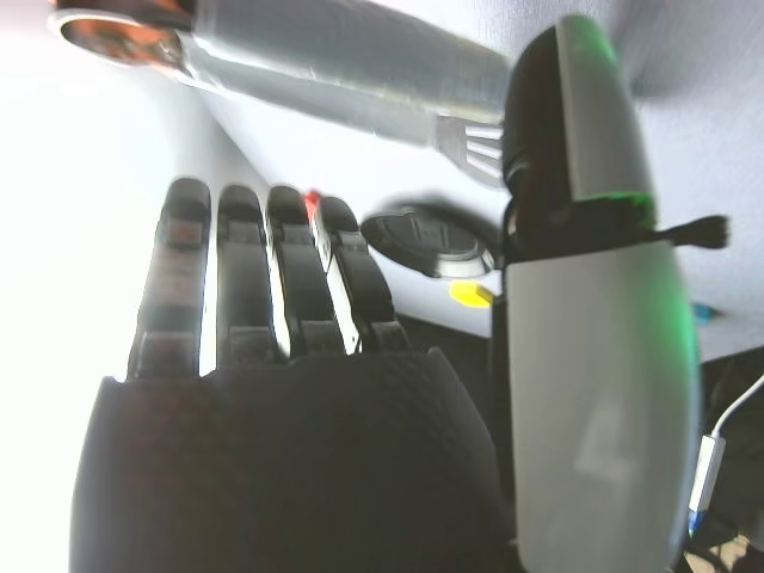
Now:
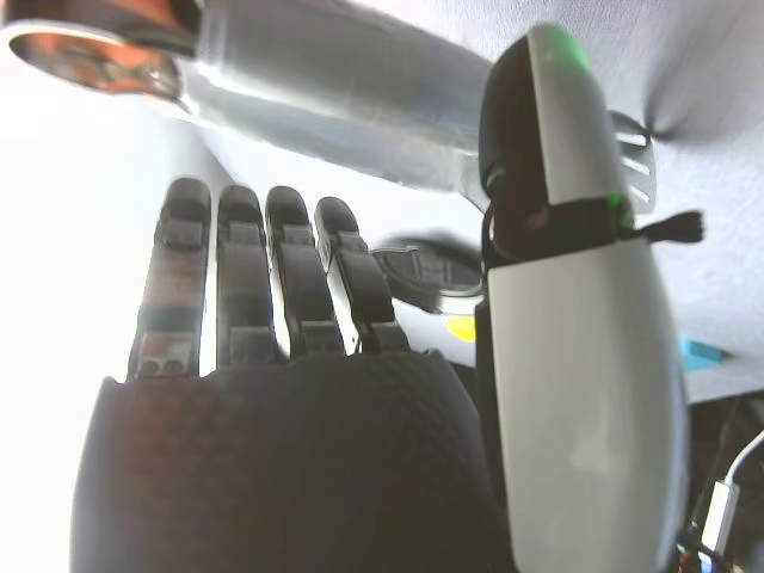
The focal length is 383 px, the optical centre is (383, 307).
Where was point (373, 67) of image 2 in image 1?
[333, 36]
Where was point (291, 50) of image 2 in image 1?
[268, 26]
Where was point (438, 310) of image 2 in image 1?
[438, 274]
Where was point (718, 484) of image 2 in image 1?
[705, 437]
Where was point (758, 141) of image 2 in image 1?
[711, 93]
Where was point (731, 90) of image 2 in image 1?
[679, 45]
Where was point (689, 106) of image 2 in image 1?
[644, 63]
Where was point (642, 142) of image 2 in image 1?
hidden
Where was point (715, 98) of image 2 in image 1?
[666, 54]
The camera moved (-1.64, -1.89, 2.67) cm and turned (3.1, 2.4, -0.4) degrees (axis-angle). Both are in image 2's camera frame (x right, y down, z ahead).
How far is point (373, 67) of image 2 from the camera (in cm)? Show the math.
Match in image 1: (333, 36)
Lens distortion: too large to triangulate
Depth by eye: about 8.6 cm
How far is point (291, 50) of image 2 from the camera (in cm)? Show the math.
Match in image 1: (268, 26)
Lens distortion: too large to triangulate
Depth by eye: about 7.7 cm
